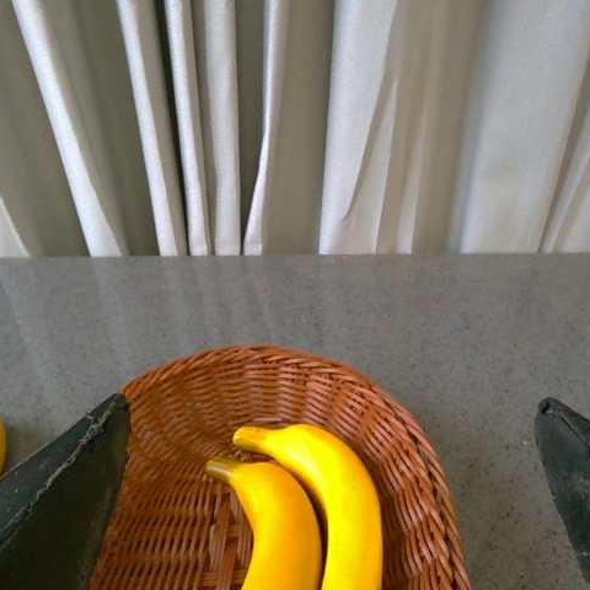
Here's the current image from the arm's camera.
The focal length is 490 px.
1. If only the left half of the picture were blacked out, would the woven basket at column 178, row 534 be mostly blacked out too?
yes
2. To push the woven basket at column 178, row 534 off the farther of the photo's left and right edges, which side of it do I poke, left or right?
left
